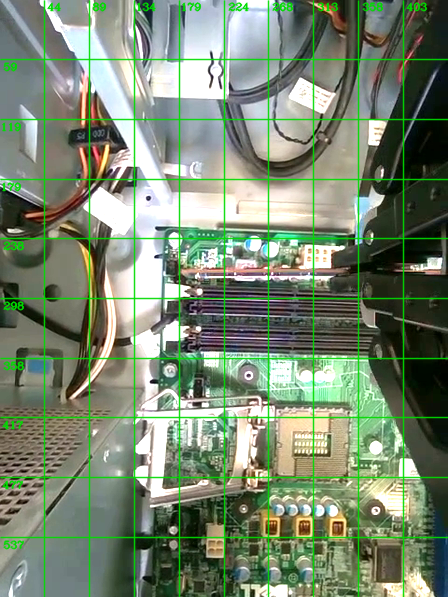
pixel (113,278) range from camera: 21.5 centimetres
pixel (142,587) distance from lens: 20.8 centimetres
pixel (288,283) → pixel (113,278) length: 10.1 centimetres
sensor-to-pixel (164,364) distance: 20.5 centimetres
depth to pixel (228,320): 20.3 centimetres
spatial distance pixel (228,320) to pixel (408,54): 19.0 centimetres
